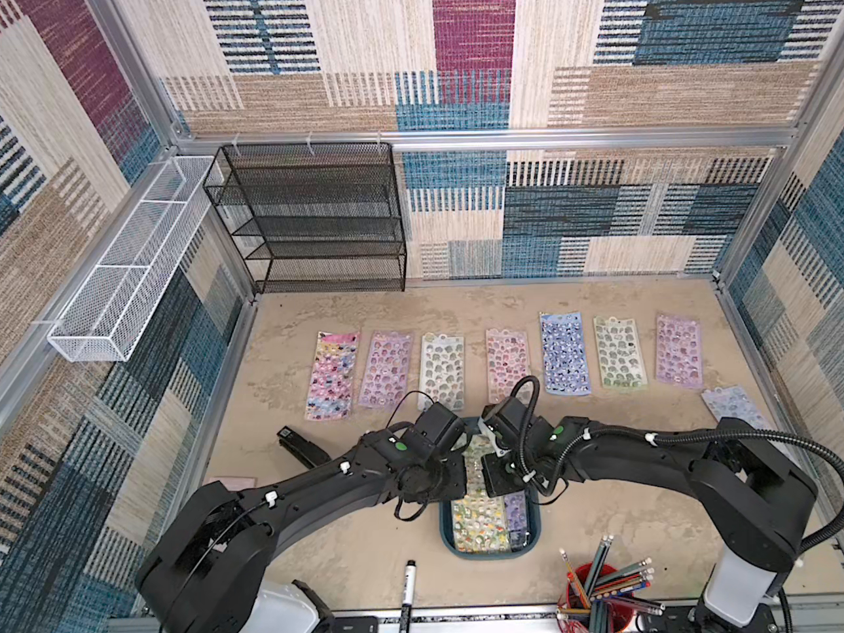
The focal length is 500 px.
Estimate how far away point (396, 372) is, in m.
1.065
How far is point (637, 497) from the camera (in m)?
0.888
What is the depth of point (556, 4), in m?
0.792
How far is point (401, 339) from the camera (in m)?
1.114
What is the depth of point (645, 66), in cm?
86.9
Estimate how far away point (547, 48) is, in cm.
84.5
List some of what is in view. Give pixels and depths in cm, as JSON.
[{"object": "red pencil cup", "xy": [594, 607], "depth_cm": 71.6}, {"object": "black wire shelf rack", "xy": [303, 217], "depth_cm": 111.8}, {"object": "white wire mesh basket", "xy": [110, 312], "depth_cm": 72.1}]
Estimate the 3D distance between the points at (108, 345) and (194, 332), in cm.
40.4
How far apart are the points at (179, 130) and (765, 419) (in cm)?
125.5
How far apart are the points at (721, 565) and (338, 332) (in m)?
0.859
